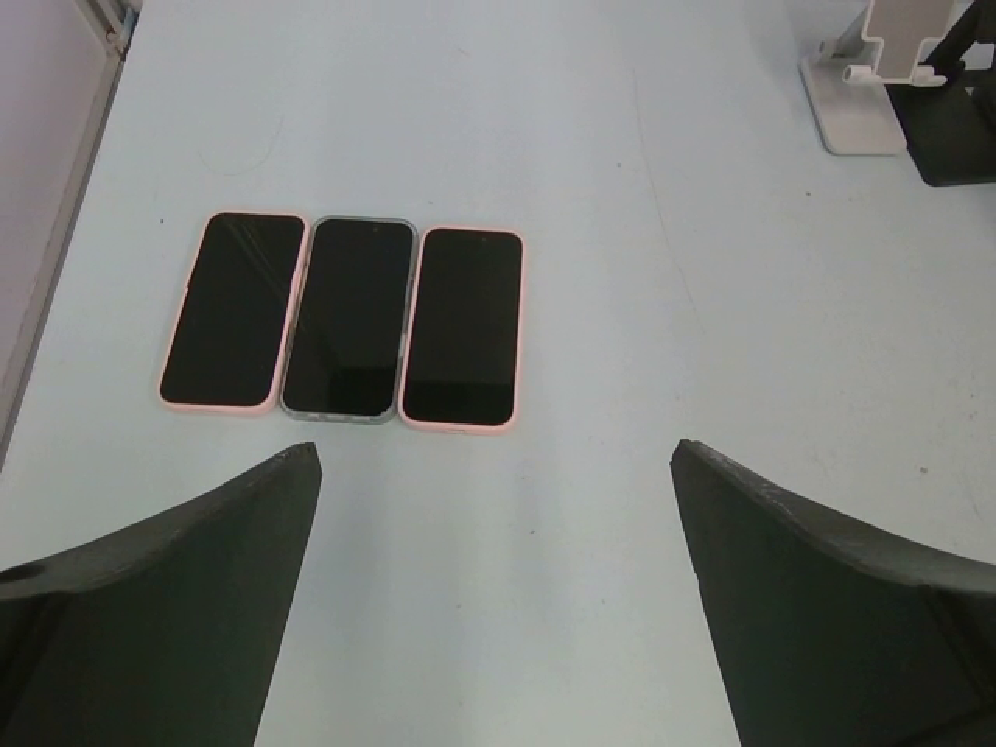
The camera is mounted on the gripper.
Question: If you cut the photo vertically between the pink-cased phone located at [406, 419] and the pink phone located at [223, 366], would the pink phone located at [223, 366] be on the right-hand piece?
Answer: no

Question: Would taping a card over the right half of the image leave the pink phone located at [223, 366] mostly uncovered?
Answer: yes

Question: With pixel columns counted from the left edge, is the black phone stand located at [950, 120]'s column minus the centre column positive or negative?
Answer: positive

